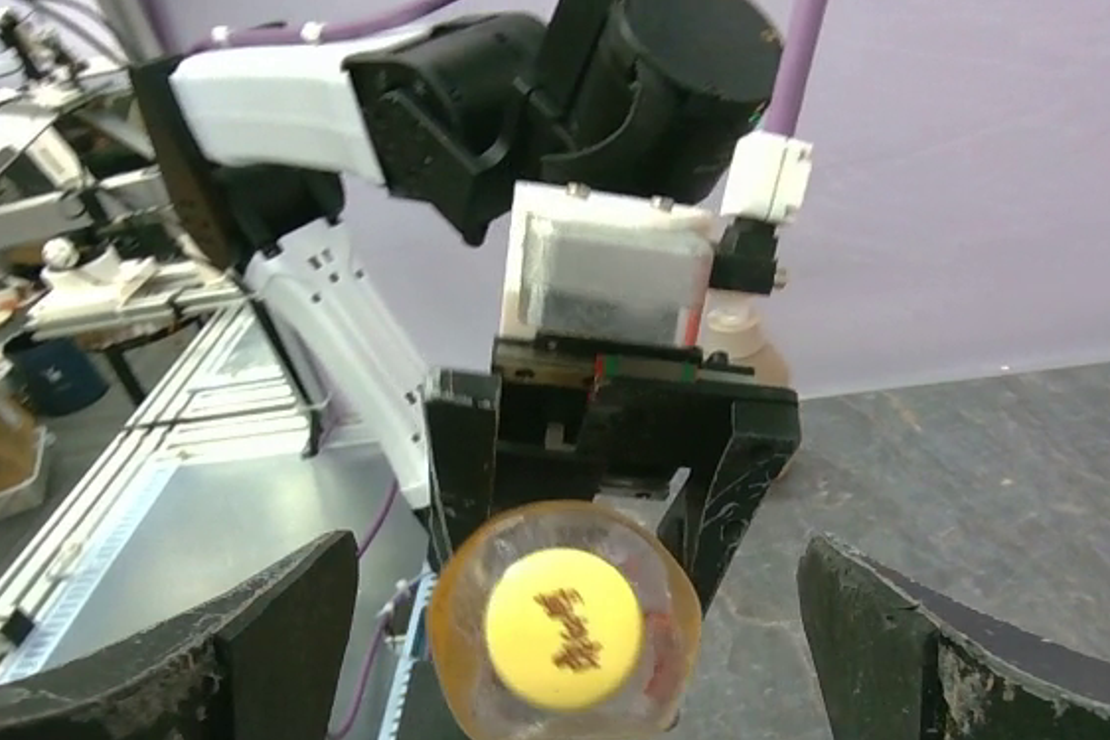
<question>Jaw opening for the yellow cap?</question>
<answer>0.029 m.</answer>
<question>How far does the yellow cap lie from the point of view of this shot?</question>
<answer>0.140 m.</answer>
